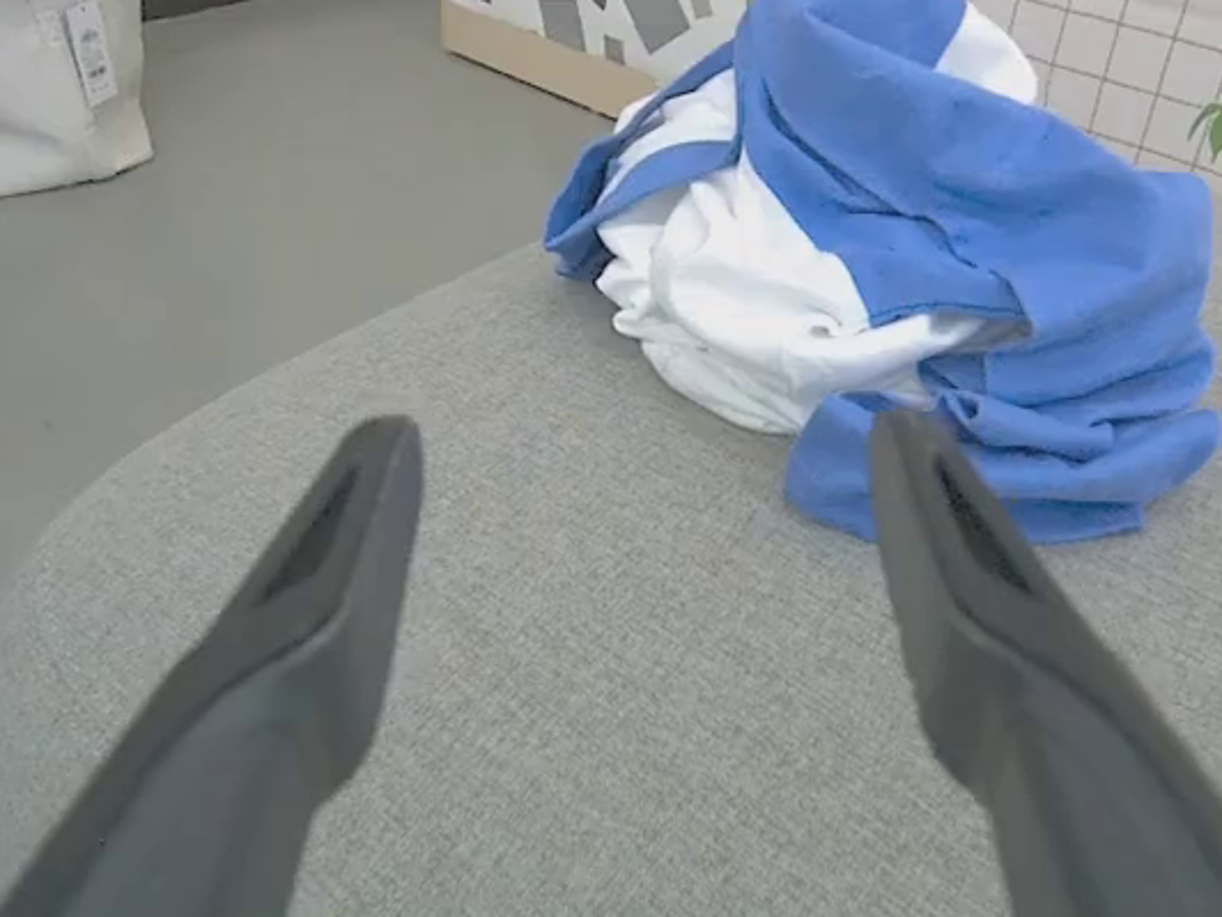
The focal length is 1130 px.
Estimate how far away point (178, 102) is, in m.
1.601
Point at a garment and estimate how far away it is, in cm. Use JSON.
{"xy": [887, 230], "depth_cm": 31.7}
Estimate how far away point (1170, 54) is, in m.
0.989
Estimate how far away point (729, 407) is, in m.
0.349
